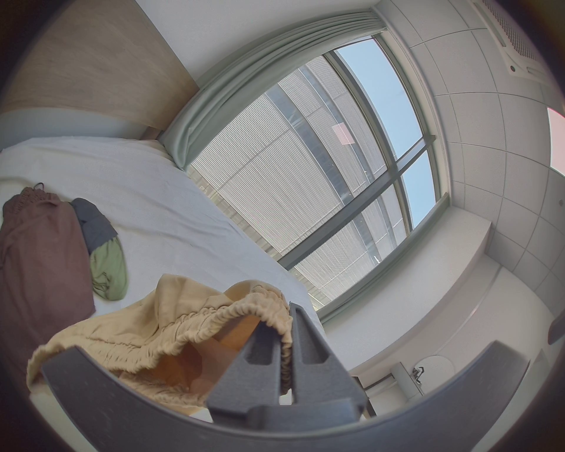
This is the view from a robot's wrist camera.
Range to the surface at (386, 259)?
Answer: 176.4 cm
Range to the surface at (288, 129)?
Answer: 112.4 cm
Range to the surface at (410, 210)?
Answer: 172.9 cm
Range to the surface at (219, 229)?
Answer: 91.1 cm
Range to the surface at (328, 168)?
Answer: 135.2 cm
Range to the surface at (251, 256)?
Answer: 105.1 cm
